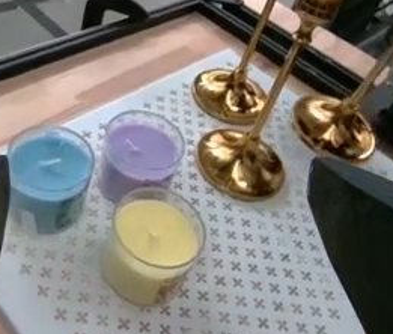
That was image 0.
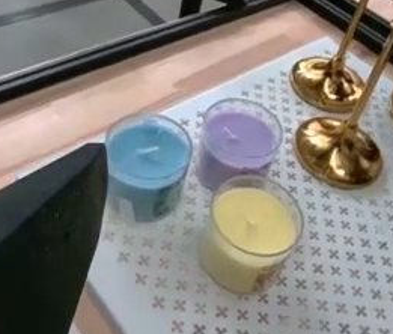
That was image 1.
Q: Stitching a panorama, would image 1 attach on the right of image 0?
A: no
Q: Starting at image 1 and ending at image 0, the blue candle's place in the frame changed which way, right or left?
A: left
